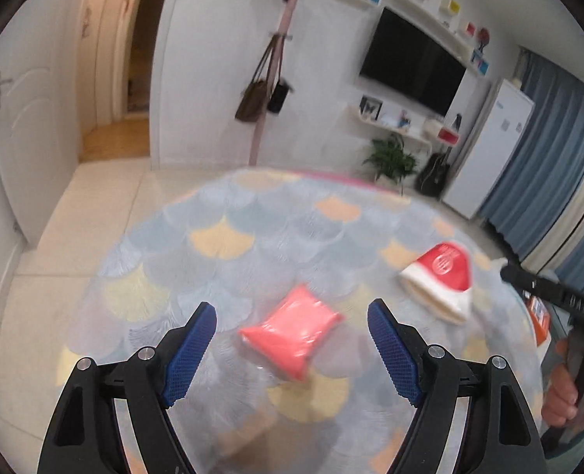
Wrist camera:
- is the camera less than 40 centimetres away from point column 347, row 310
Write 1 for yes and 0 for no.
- 1
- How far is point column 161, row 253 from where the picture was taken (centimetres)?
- 18.5 centimetres.
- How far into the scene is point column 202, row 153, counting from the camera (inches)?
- 60.0 inches.
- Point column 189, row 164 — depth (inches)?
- 61.3 inches.
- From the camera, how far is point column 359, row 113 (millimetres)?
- 1571 millimetres.
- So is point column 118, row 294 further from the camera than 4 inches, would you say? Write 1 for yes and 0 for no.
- 1
